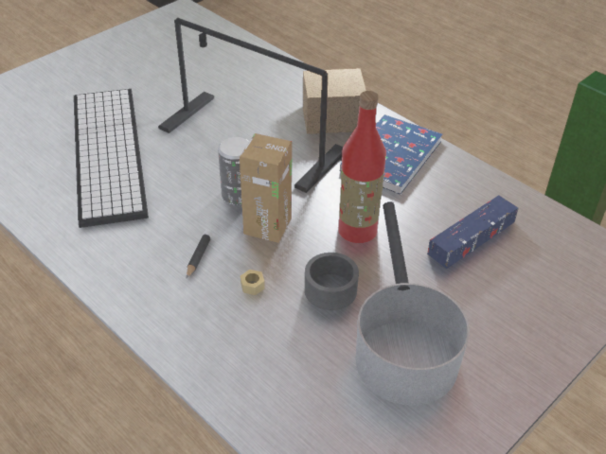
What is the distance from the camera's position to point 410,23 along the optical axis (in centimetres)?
391.5

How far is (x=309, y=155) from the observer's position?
5.392ft

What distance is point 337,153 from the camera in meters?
1.630

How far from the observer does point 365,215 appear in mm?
1408

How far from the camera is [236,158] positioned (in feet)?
4.737

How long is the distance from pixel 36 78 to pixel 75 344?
936mm

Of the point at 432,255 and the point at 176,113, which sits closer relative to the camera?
the point at 432,255

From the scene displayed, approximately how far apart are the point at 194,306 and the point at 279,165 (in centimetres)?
28.2

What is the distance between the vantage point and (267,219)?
1.422 meters

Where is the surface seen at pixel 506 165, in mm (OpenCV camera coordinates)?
(805, -242, 3105)

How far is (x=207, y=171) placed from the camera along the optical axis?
1.601 m

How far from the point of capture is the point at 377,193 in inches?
54.53

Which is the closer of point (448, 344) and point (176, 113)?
point (448, 344)

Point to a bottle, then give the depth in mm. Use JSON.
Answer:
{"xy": [362, 176], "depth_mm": 1345}

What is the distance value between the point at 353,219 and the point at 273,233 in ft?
0.492

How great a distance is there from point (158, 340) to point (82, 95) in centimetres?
72.8

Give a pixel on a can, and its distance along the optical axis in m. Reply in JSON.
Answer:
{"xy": [231, 168], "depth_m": 1.460}

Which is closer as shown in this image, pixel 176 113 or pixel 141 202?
pixel 141 202

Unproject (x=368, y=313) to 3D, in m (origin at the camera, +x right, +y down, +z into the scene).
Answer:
(0.106, 0.139, 1.257)
